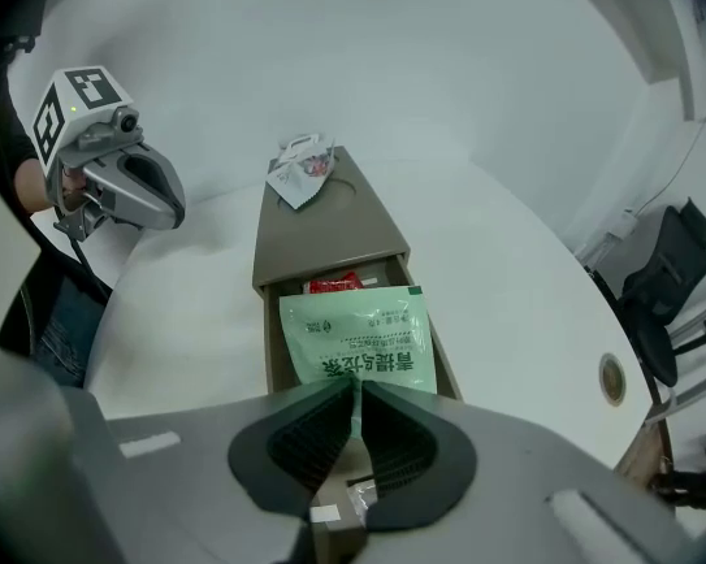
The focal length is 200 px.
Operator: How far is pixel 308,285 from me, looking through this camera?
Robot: 16.3 centimetres
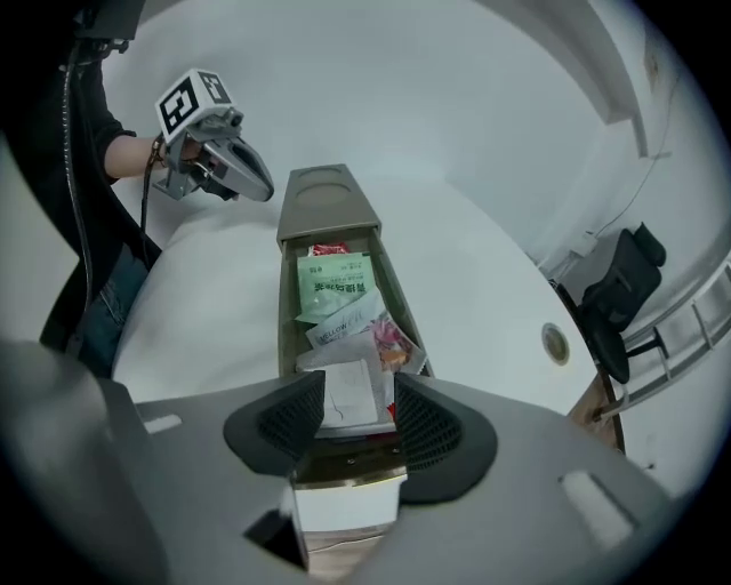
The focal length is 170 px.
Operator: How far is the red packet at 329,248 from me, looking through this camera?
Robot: 19.1 centimetres
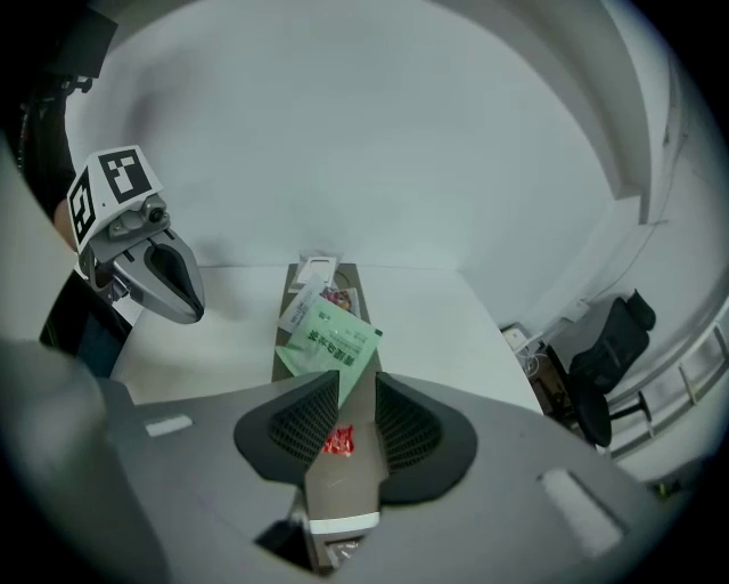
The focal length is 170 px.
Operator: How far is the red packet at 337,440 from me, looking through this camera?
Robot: 13.9 centimetres
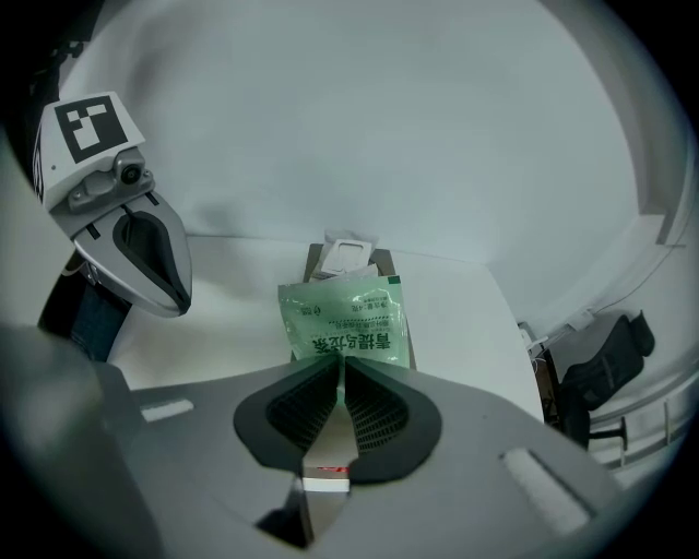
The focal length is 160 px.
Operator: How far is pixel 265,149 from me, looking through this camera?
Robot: 19.6 centimetres
